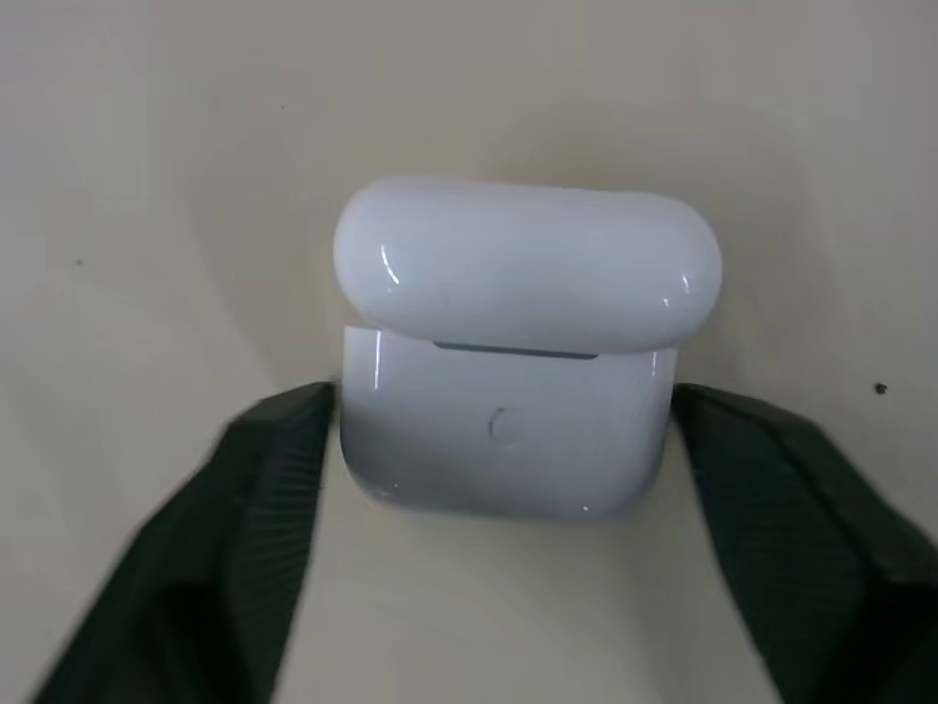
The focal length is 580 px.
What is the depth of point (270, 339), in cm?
10.5
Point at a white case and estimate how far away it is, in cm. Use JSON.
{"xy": [528, 264], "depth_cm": 7.3}
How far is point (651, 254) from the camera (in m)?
0.072
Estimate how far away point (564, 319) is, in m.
0.075
